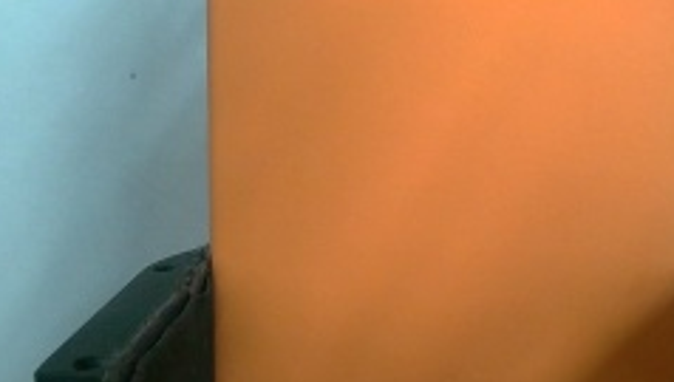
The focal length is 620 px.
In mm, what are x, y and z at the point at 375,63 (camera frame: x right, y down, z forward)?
(5, -16, 81)

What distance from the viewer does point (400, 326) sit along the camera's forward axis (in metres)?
0.078

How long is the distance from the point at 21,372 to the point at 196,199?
5.5 centimetres

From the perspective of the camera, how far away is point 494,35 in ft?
0.260

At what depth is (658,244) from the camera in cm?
7.6

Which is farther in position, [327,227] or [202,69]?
[202,69]

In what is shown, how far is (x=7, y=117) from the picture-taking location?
15.5cm

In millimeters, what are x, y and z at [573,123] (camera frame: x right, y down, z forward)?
(31, -9, 78)

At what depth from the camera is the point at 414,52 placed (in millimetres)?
80

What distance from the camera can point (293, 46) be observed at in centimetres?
8.2

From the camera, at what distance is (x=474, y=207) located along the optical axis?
78mm

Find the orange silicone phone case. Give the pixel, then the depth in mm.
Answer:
[457, 258], 78 mm

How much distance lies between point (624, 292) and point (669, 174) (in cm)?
1.7

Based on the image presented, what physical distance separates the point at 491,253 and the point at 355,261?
0.058 feet

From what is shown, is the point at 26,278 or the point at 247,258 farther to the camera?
the point at 26,278

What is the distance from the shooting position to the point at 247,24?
0.272 feet
